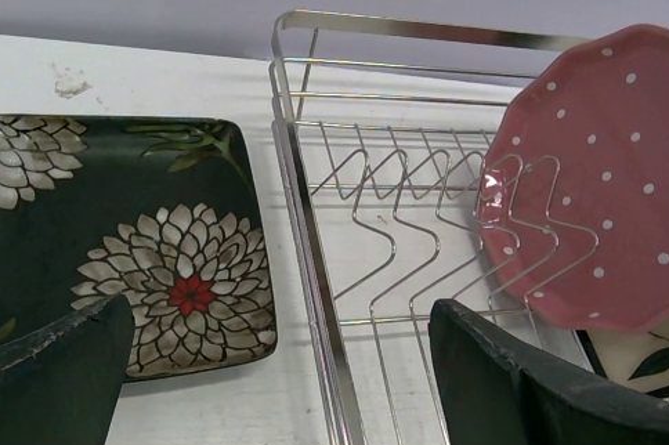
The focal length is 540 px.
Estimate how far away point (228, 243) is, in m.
0.372
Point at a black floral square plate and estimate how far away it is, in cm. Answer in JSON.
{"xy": [73, 212], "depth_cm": 36.2}
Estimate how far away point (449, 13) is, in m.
0.483
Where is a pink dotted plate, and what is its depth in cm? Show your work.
Position in the image: (642, 111)
Opposite edges: (614, 33), (614, 329)
Size in pixels = 329 - 33 = 296 px
Real size ≈ 18.9 cm
Depth = focal length * real size / size in pixels = 540 * 18.9 / 296 = 34.5 cm
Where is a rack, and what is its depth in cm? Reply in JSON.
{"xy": [380, 140], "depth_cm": 47.2}
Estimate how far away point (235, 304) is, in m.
0.348
